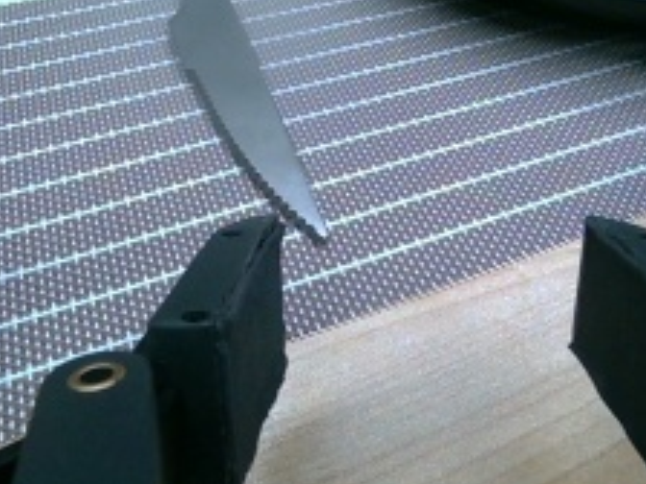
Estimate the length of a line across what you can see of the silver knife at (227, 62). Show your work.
Actual size: about 1.9 cm
Edges: (195, 77), (253, 52)
Size in pixels = sqrt((253 - 195)^2 + (77 - 52)^2) = 63 px
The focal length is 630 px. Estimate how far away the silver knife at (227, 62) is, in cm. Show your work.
Distance from the camera = focal length * actual size / size in pixels = 630 * 1.9 / 63 = 19.0 cm
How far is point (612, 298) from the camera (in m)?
0.087
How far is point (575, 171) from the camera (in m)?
0.162
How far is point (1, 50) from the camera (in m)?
0.185
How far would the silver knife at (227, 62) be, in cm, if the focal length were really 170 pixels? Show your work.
Distance from the camera = focal length * actual size / size in pixels = 170 * 1.9 / 63 = 5.1 cm
